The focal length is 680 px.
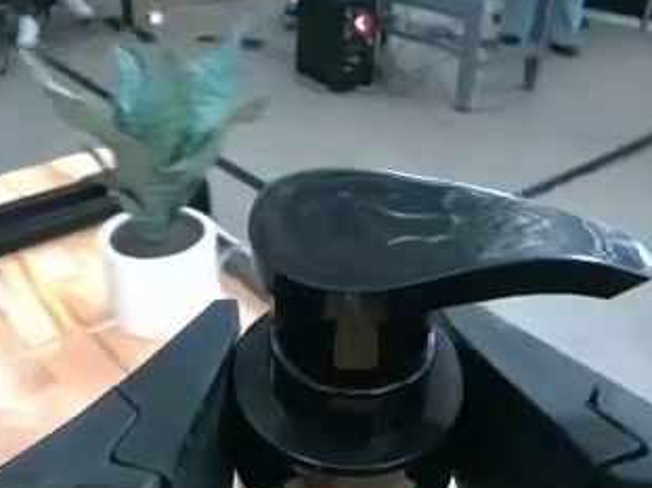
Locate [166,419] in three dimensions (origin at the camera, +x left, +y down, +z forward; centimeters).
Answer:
(1.6, 1.7, 6.7)

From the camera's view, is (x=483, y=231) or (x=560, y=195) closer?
(x=483, y=231)

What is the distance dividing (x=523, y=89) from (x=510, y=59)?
0.193 meters

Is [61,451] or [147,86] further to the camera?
[147,86]

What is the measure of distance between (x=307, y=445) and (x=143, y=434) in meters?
0.024

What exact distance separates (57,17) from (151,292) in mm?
4701

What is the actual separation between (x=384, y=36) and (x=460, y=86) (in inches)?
22.36

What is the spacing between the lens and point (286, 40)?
4458 mm

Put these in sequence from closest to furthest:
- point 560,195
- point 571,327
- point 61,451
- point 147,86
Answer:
point 61,451, point 147,86, point 571,327, point 560,195

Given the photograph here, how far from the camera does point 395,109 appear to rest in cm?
344.1

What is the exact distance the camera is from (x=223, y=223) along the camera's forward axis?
2.419m

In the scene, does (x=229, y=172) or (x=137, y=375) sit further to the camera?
(x=229, y=172)

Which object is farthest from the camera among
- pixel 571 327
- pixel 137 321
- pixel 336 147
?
pixel 336 147

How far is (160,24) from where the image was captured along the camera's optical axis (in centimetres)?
471.0

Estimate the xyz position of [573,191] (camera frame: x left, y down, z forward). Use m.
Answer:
(-0.963, -0.207, 2.716)

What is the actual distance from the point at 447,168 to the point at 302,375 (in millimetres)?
2829

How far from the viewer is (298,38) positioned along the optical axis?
3.769 meters

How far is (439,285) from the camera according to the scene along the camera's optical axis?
0.240ft

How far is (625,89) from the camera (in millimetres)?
3806

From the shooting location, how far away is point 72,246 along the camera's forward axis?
2.198 ft

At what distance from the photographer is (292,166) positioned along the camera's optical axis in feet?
9.267

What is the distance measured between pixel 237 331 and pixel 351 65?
3.620m

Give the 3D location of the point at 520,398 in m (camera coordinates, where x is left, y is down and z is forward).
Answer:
(-0.021, 0.017, 0.077)
